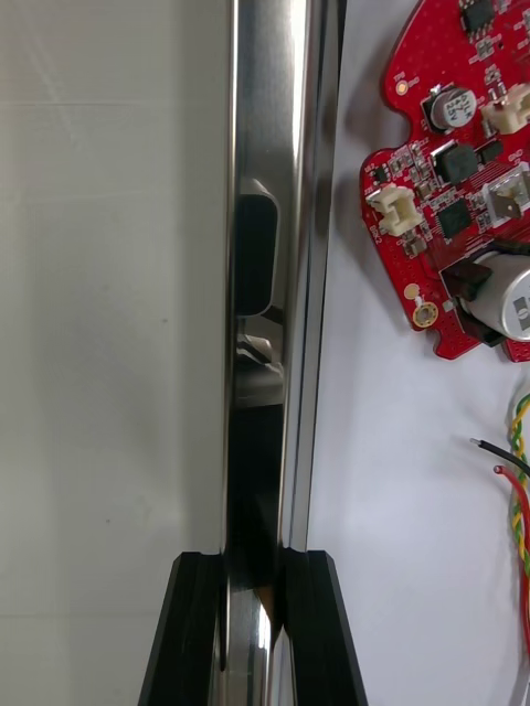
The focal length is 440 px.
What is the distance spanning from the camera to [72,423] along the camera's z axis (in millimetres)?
107

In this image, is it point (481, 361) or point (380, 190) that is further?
point (481, 361)

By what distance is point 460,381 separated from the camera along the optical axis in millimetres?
108

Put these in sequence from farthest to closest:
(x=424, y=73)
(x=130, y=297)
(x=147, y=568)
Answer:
1. (x=147, y=568)
2. (x=130, y=297)
3. (x=424, y=73)

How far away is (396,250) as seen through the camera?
8.9 cm

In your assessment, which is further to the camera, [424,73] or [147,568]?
[147,568]

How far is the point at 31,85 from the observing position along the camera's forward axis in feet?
0.280

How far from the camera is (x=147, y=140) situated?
3.52 inches

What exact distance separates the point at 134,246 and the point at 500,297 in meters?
0.075

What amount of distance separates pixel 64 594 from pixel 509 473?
0.418 feet

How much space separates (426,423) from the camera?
4.35 inches

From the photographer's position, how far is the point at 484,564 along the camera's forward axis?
0.410ft

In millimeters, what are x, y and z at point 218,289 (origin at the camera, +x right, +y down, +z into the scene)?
(-8, -14, 99)

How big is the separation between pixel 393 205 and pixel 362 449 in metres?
0.060

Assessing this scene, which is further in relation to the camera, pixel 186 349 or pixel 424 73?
pixel 186 349

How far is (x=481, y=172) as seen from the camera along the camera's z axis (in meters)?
0.085

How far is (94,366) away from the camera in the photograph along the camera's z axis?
0.103 m

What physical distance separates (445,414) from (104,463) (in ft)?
0.287

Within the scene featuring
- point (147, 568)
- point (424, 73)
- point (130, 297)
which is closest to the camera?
point (424, 73)

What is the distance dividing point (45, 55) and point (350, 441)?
0.107 metres

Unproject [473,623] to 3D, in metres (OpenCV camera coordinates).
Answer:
(0.066, 0.083, 0.131)

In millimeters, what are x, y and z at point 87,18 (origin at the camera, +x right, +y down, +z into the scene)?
(-32, -65, 83)

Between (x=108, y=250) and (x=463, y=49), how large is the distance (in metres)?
0.079
